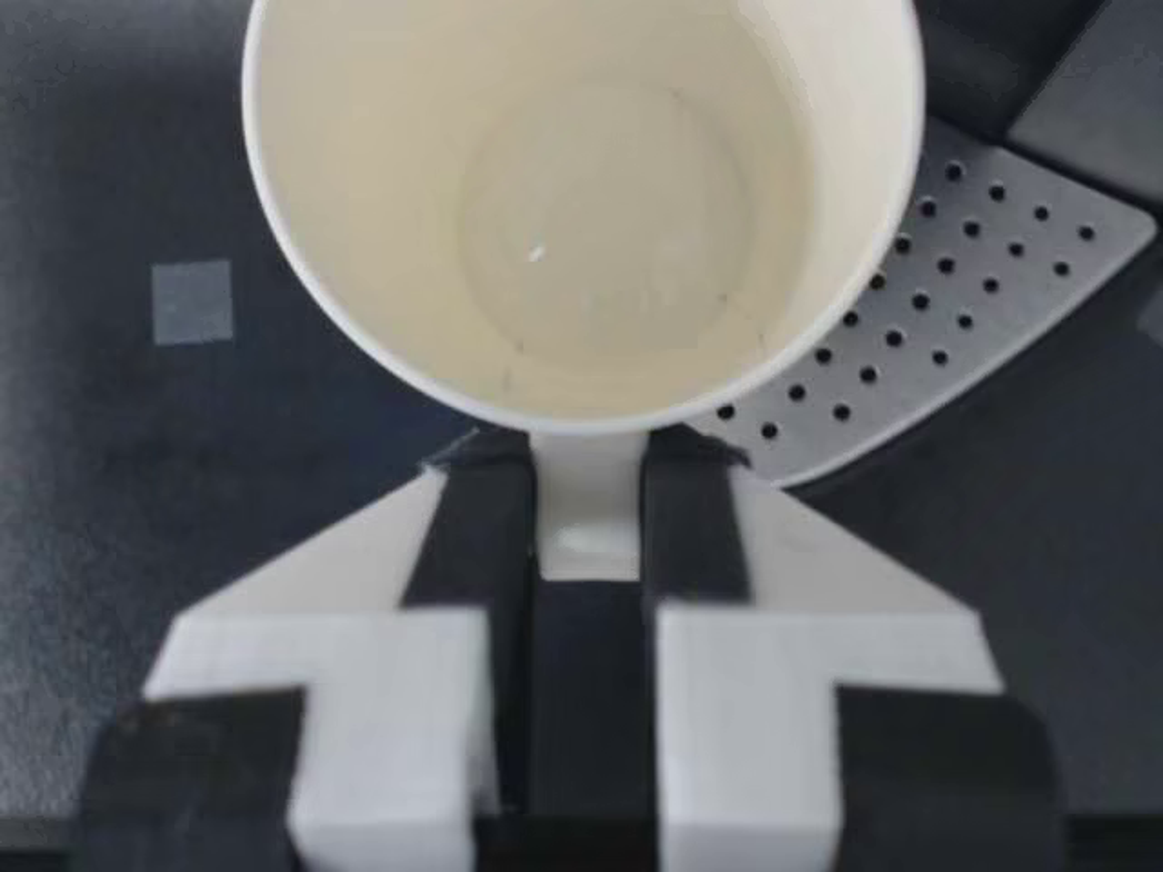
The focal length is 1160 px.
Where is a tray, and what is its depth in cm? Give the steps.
Pixel: (991, 273)
Edge pixels: (800, 483), (1048, 171)
Size in pixels = sqrt((1048 - 800)^2 + (483 - 171)^2) = 399 px
True size ≈ 7.6 cm
Depth = focal length * true size / size in pixels = 1160 * 7.6 / 399 = 22.1 cm
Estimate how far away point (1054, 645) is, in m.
0.247
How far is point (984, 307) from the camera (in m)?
0.220
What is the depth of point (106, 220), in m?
0.272
